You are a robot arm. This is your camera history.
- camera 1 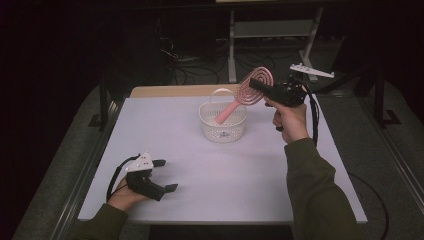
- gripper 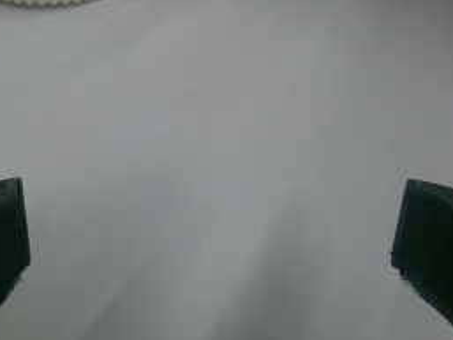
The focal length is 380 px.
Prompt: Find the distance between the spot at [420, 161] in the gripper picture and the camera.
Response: 0.195 meters

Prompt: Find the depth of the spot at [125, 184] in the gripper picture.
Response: 0.155 meters

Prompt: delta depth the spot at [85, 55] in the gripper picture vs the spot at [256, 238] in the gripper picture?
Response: 0.050 meters

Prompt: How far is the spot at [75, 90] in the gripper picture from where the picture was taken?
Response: 0.183 meters

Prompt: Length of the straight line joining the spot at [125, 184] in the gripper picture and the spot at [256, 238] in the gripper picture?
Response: 0.057 meters

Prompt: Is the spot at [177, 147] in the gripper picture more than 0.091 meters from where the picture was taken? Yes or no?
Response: Yes

